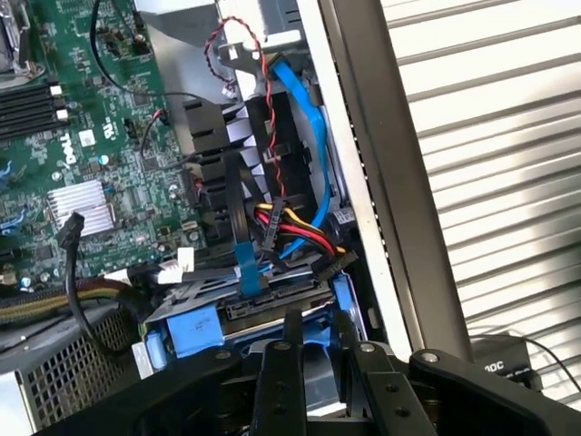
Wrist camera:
> distance from camera to the surface at (445, 123), in centimetres? Number only.
37.9
> distance from camera to the surface at (174, 233), in centimetres? Number only.
32.5
> distance from camera to the surface at (526, 172), in centimetres? Number only.
39.0
> distance from camera to the surface at (74, 196), in centimetres? Number only.
30.7
> distance from camera to the surface at (184, 181), in centimetres? Number only.
32.1
> distance from camera to the surface at (518, 243), in centimetres? Number only.
39.0
> Find the distance between the surface at (322, 75) and the camera. (in centimetres) Number only.
18.5
> Length of the straight line joining the surface at (74, 196) and the surface at (174, 233), in centimetres? Number only.
8.9
